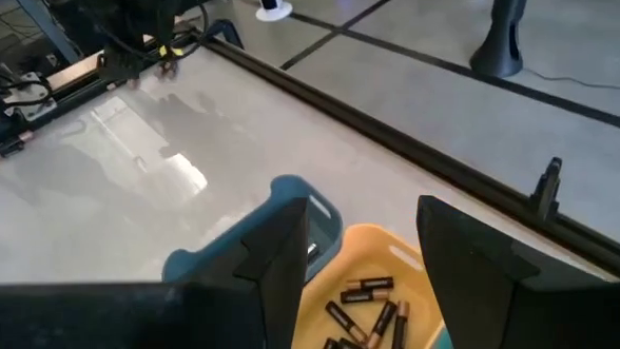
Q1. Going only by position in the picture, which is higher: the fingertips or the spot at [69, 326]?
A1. In the picture, the fingertips appear higher than the spot at [69, 326].

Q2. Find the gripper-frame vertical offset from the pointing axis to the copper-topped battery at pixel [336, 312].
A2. Offset is 17.5 cm down.

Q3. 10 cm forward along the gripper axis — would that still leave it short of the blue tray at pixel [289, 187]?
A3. Yes

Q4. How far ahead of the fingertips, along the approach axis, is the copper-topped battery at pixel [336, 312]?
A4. 13.5 cm or so.

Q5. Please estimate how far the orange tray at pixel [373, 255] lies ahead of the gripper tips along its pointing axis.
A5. Estimated 16.9 cm.

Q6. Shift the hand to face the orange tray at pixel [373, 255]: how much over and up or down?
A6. Move 2.8 cm right and 14.0 cm down.

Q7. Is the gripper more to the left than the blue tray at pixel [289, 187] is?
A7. No

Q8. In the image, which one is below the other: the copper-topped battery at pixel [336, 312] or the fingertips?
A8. The copper-topped battery at pixel [336, 312] appears below the fingertips in the image.

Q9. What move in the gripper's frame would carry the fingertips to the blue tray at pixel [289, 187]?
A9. It's 5.4 cm left, 9.5 cm down and 22.3 cm forward in the gripper's frame.

